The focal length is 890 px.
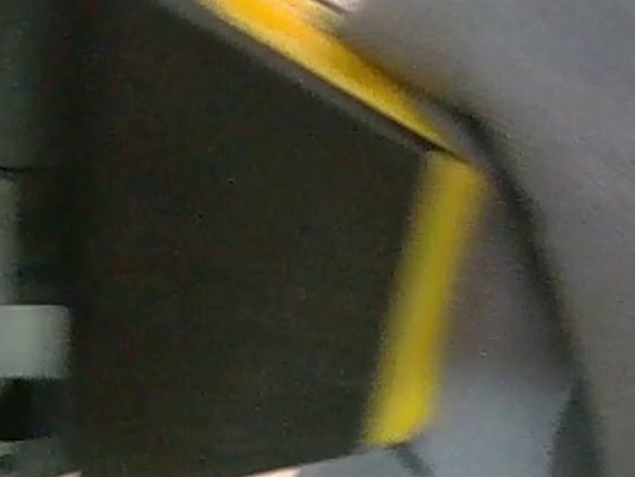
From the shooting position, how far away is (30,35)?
0.250 feet

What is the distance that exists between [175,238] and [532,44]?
0.040 metres

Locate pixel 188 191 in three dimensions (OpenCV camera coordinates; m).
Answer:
(-0.012, -0.004, 0.082)

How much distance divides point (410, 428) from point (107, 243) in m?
0.039

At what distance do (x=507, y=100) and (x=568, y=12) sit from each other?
12mm

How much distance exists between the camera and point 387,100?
90 millimetres

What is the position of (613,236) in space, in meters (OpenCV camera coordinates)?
(0.027, 0.000, 0.081)

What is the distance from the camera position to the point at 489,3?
9.3cm

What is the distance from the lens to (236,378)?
3.60 inches

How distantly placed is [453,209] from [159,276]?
2.9 cm

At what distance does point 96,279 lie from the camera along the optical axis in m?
0.085

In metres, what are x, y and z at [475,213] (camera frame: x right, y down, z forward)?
(0.016, -0.002, 0.089)

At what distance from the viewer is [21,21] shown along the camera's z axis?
76mm

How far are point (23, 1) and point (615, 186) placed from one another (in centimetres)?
5.4

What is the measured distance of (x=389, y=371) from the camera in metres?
0.094

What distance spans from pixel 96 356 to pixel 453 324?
0.037 m

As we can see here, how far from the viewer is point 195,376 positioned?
91 millimetres

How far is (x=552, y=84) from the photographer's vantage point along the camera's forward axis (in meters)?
0.086
